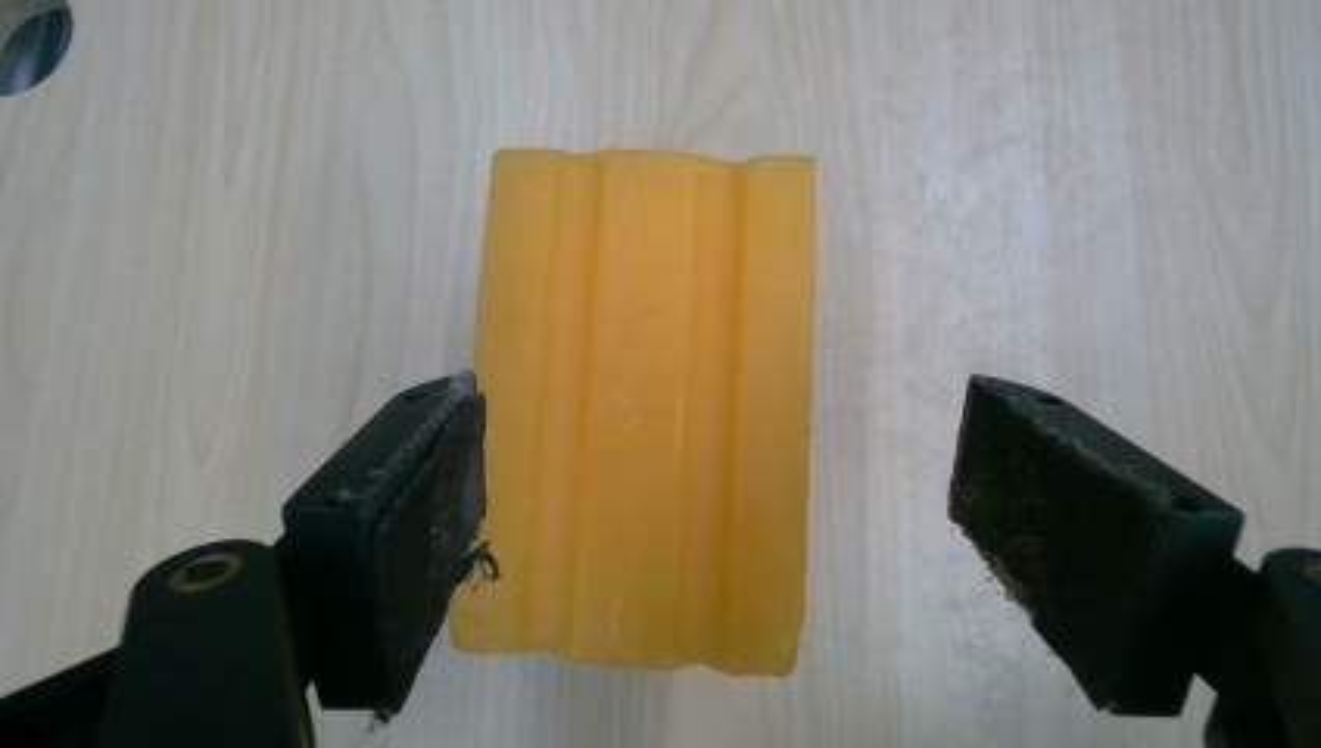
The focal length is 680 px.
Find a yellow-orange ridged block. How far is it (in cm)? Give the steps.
Location: (649, 272)
Endpoints: (625, 661), (646, 153)
Size in the image = √((646 − 625)² + (661 − 153)²) = 508 px
Actual size ≈ 10.4 cm
Depth = focal length × actual size ÷ size in the image = 680 × 10.4 ÷ 508 = 13.9 cm
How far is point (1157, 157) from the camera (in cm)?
22.7
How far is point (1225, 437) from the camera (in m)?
0.212
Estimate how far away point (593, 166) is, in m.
0.146
